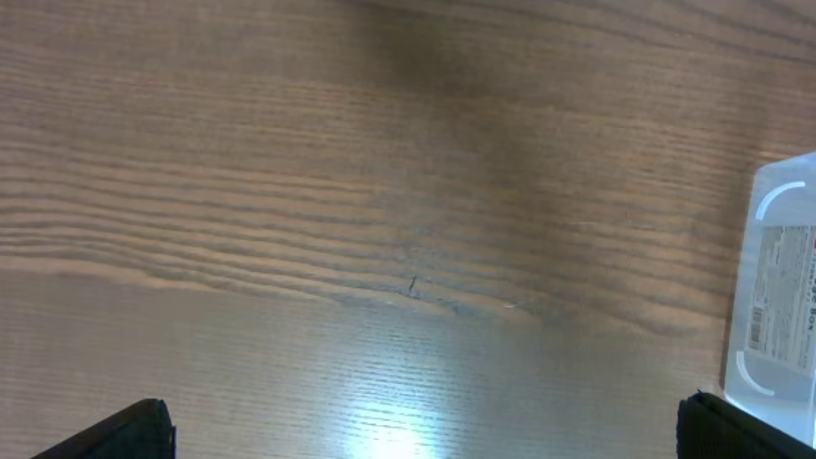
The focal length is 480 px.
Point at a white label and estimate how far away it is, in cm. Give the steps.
Location: (796, 256)
Edge pixels: (780, 362), (802, 227)
Size in the image = √((802 − 780)² + (362 − 227)²) = 137 px
True size ≈ 7.4 cm
Distance from the camera = focal length × true size ÷ size in the image = 480 × 7.4 ÷ 137 = 25.9 cm
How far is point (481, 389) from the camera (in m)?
0.32
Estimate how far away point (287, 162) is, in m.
0.31
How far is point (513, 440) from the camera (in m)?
0.33
